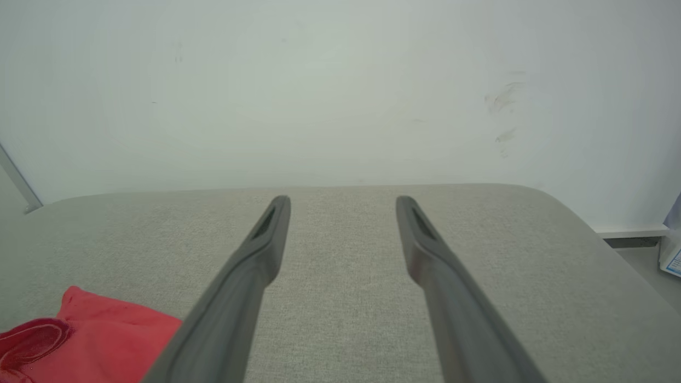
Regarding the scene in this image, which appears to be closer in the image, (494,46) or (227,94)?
(494,46)

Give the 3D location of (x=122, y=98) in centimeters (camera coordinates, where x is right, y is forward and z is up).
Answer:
(-56.3, 66.7, 24.1)

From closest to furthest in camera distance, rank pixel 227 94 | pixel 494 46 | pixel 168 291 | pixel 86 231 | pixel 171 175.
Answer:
pixel 168 291
pixel 86 231
pixel 494 46
pixel 227 94
pixel 171 175

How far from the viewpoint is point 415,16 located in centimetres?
52.5

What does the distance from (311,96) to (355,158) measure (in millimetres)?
188

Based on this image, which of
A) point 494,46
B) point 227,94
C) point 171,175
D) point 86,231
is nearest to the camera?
point 86,231

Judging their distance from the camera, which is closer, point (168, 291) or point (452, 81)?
point (168, 291)

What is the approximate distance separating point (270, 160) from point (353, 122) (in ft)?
0.795

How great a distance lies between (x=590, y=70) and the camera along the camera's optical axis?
53.1 centimetres

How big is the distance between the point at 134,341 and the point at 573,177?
89.5cm

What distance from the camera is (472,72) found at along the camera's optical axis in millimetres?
563

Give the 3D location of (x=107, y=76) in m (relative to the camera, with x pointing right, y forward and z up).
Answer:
(-0.588, 0.642, 0.290)

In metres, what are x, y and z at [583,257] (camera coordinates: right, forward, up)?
(0.301, 0.320, -0.083)

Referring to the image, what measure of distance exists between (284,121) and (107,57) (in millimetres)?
458

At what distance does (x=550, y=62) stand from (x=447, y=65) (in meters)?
0.212

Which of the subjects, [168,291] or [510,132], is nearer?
[168,291]

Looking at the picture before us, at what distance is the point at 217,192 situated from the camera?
1.801 feet

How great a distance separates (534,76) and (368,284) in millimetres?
575

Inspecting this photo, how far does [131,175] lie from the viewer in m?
0.787

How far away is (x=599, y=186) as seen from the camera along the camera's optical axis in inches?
25.74

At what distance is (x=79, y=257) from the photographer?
38.2 cm

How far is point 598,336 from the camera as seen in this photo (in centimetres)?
23.5

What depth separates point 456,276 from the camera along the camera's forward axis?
0.070 meters
